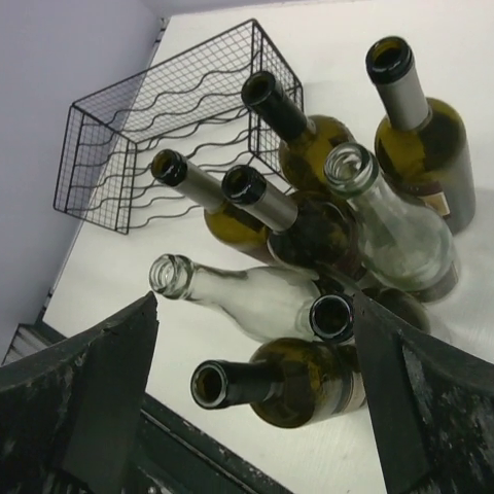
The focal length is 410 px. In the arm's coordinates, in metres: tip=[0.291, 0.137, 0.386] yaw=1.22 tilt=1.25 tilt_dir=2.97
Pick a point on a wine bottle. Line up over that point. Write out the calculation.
Wine bottle: pixel (308, 138)
Where the gripper would land: (333, 329)
Gap right in the image ≈ -0.033 m
Gap up in the image ≈ 0.168 m
Image right, in the arm's axes = (cos(yaw), sin(yaw)) = (cos(1.22), sin(1.22)) = (0.344, 0.939)
Image up, in the arm's axes = (-sin(yaw), cos(yaw)) = (-0.939, 0.344)
Move = gap right · image right + gap up · image up = -0.033 · (0.344, 0.939) + 0.168 · (-0.939, 0.344) = (-0.169, 0.027) m
New position = tip + move = (0.291, 0.137) + (-0.169, 0.027) = (0.122, 0.164) m
Length of the move = √((-0.169)² + 0.027²) = 0.171 m
Lined up before moving (within 0.02 m)? 0.171 ≥ 0.02, so no
